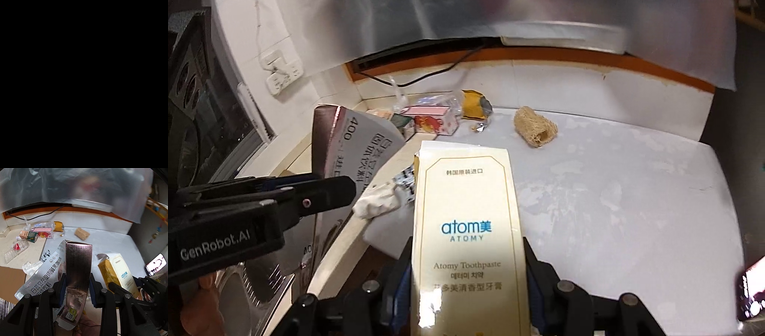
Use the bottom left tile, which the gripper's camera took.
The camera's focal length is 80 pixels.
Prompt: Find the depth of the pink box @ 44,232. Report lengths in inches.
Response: 14.7 inches

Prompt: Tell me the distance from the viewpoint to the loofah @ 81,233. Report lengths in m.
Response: 0.420 metres

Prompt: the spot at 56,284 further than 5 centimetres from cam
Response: yep

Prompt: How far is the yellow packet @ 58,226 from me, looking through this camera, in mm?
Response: 423 millimetres

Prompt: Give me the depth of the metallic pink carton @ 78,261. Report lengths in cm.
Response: 9.9 centimetres

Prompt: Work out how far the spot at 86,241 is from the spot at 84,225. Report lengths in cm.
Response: 12.9 centimetres

